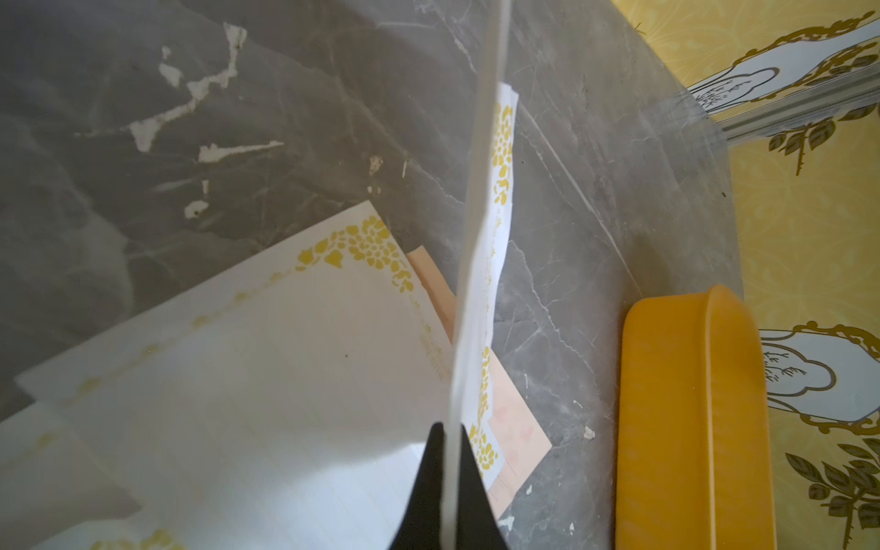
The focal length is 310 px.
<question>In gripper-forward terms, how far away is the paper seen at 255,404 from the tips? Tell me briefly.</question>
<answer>0.5 in forward.</answer>
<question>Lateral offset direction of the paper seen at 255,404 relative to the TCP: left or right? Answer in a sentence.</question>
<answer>I'd say left.</answer>
